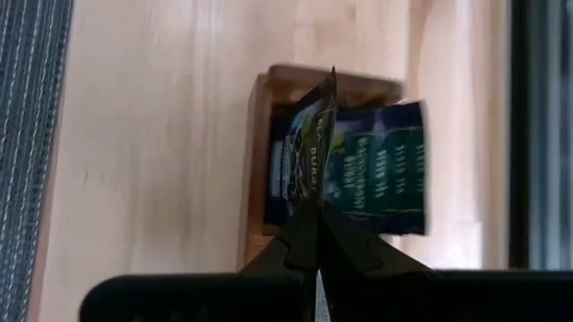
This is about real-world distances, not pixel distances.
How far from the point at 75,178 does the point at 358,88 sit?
0.541 feet

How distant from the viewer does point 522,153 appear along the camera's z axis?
226 mm

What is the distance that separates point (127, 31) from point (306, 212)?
0.542 feet

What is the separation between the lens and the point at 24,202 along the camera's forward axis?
159mm

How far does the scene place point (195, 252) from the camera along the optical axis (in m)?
0.178

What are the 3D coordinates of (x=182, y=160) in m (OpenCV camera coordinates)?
(-0.068, -0.001, 0.179)

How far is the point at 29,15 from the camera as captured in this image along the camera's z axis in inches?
6.48

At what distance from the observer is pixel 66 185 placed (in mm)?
164

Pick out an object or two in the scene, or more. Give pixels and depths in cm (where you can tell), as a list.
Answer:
- dark green-blue sachet (315, 134)
- open wooden box (260, 161): 14.3 cm

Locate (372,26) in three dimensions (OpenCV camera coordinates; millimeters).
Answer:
(60, -100, 214)

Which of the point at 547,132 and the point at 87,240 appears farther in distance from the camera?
the point at 547,132

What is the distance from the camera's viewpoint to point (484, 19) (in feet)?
0.781

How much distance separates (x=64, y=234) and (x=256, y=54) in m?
0.158

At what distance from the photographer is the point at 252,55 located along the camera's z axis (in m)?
0.193

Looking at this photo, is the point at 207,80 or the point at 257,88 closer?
the point at 257,88

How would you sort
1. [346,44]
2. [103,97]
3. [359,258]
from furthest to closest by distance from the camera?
[346,44]
[103,97]
[359,258]

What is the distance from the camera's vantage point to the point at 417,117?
13.9cm

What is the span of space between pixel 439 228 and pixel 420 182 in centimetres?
10.3
